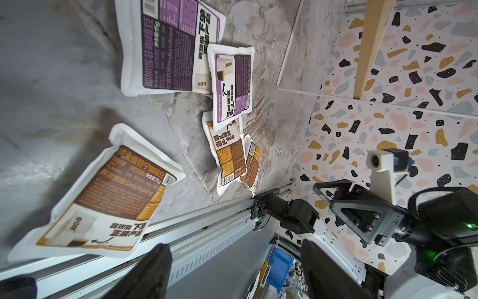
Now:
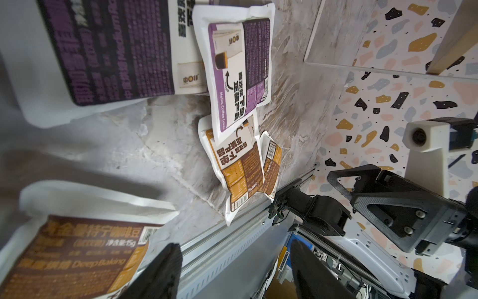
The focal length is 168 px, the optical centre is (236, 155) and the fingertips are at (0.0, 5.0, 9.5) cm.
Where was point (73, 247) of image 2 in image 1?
[129, 170]
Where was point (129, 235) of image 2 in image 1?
[158, 175]
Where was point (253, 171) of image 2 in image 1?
[238, 158]
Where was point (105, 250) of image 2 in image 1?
[144, 179]
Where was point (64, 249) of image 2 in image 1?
[124, 169]
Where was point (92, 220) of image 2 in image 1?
[141, 156]
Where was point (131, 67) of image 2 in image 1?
[172, 71]
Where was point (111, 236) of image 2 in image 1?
[149, 171]
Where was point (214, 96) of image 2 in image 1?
[215, 96]
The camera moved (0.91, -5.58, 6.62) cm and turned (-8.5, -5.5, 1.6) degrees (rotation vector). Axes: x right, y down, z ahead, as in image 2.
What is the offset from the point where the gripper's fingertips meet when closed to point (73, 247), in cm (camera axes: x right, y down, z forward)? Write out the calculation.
In image 1: (129, 170)
Lens distortion: small
Corrected for the turn = (129, 170) rotated by (8.5, 5.5, -1.6) degrees = (151, 147)
Parallax in y = 147 - 247 = -100 px
Pixels from centre = 147 - 155 = -8 px
Depth = (focal length · move down - pixels from centre · move ahead) / parallax = (168 · (-5.58) - (-8) · 6.62) / (-100) = (-937.44 - (-52.96)) / (-100) = -884.48 / (-100) = 8.8 cm
Right of the camera ≈ -8.6 cm
Down from the camera ≈ 4.5 cm
From the fingertips = (right, down, depth) - fingertips = (-8.6, 4.5, 8.8) - (0.0, 5.0, 9.5) = (-8.6, -0.5, -0.7) cm
Would closing now pinch that exact spot? no
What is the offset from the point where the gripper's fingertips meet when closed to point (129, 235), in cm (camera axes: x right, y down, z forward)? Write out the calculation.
In image 1: (158, 175)
Lens distortion: small
Corrected for the turn = (158, 175) rotated by (8.5, 5.5, -1.6) degrees = (178, 152)
Parallax in y = 152 - 235 = -83 px
Pixels from centre = 152 - 155 = -3 px
Depth = (focal length · move down - pixels from centre · move ahead) / parallax = (168 · (-5.58) - (-3) · 6.62) / (-83) = (-937.44 - (-19.86)) / (-83) = -917.58 / (-83) = 11.1 cm
Right of the camera ≈ -7.1 cm
Down from the camera ≈ 4.9 cm
From the fingertips = (right, down, depth) - fingertips = (-7.1, 4.9, 11.1) - (0.0, 5.0, 9.5) = (-7.1, -0.1, 1.6) cm
Would closing now pinch that exact spot? no
